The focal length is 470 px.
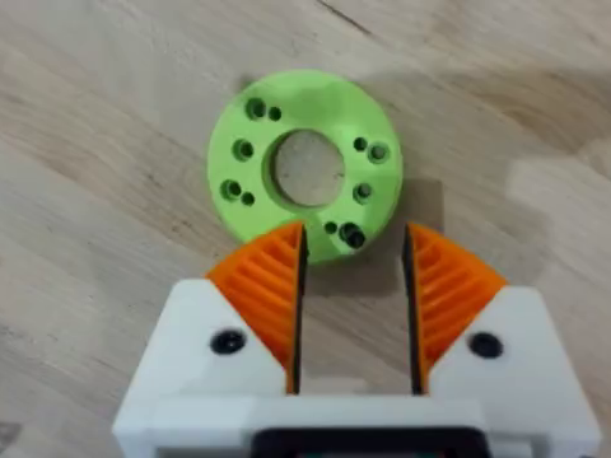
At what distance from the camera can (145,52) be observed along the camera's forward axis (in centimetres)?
23.7

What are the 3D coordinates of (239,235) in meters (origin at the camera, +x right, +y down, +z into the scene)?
(-0.030, 0.003, 0.223)

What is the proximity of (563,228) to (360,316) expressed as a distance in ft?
0.36

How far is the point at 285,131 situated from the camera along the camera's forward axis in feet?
0.69

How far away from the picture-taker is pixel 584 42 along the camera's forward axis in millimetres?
205

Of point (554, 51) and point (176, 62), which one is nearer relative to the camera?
point (554, 51)

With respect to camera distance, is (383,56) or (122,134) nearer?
(383,56)

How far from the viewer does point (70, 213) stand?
25.6 centimetres

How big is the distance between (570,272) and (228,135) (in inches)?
7.06

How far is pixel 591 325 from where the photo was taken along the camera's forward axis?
0.22m

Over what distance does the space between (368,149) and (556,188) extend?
0.314ft

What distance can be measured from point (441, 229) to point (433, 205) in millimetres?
13

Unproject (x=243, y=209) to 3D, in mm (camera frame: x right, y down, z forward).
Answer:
(-28, -9, 220)

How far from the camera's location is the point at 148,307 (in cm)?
25.8

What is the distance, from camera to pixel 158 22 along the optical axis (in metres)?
0.23

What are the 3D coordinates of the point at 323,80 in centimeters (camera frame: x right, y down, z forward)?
(0.8, -6.6, 20.7)

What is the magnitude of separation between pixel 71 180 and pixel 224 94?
0.09 m

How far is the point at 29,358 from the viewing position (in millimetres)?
274

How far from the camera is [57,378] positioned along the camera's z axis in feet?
0.90

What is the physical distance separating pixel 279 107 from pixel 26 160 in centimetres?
14.1

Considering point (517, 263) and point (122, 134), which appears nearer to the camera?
point (517, 263)
